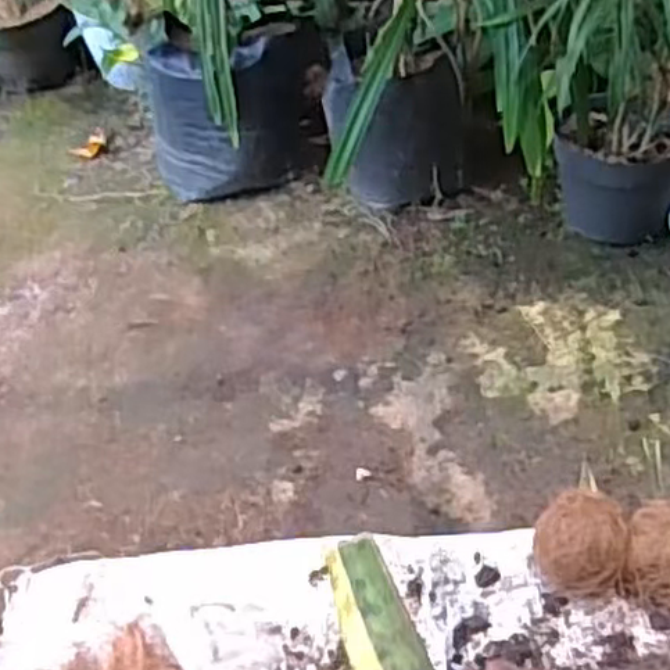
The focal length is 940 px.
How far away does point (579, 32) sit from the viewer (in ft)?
3.666

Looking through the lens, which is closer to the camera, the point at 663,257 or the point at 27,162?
the point at 663,257

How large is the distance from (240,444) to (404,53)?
672 millimetres

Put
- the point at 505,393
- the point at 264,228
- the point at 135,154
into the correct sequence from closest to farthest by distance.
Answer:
the point at 505,393 → the point at 264,228 → the point at 135,154

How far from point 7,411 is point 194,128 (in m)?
0.539

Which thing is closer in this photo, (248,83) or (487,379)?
(487,379)

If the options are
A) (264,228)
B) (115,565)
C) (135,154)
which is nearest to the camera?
(115,565)

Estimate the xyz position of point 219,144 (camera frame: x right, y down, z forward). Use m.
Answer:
(-0.186, -0.309, 1.534)

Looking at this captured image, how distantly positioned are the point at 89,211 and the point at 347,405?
66.6 cm

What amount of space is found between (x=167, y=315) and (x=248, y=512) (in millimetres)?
407

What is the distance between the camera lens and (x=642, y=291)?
1329 mm

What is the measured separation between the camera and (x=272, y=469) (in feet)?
3.721

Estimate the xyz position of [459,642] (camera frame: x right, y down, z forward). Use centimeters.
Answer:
(12.5, 30.8, 94.0)

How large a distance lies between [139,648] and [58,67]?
146.8 centimetres

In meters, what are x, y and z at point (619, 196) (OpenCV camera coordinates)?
(0.415, -0.203, 1.345)

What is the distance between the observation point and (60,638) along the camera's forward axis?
980 mm

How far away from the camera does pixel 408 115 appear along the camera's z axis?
142.6cm

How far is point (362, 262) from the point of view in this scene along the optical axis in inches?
56.77

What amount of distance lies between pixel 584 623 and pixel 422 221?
74.8cm

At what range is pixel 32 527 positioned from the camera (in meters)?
1.120

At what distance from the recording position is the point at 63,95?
1941mm

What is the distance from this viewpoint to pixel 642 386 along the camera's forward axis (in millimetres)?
1182

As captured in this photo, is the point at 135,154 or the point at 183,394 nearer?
the point at 183,394
